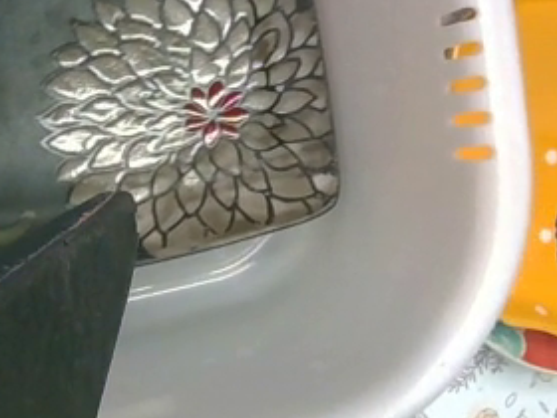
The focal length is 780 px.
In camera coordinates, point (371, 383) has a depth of 10.2 in.
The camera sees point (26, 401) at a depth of 4.2 in.
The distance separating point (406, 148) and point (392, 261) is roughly 1.7 in.
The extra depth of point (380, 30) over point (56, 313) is 7.3 in.
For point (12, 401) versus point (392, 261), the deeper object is point (392, 261).
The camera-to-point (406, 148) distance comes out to 11.7 in.
